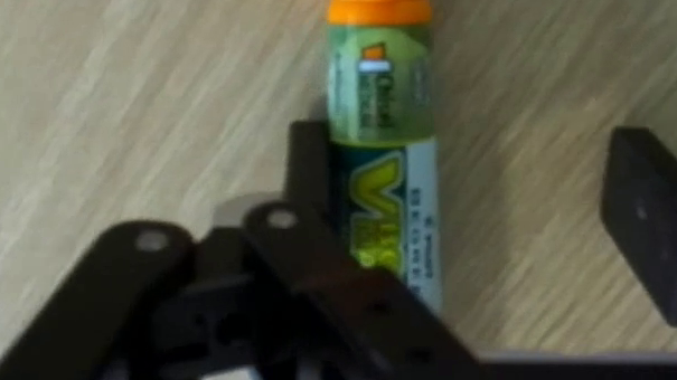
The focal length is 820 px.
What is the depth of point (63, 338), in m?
0.095
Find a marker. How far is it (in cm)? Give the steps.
Location: (378, 15)
Edge pixels: (328, 73), (427, 69)
Apparent span = sqrt((427 - 328)^2 + (73 - 69)^2) = 99 px
Physical span: about 1.9 cm
Distance = focal length * physical span / apparent span = 820 * 1.9 / 99 = 15.7 cm
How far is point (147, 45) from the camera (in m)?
0.167
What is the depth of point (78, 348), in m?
0.093
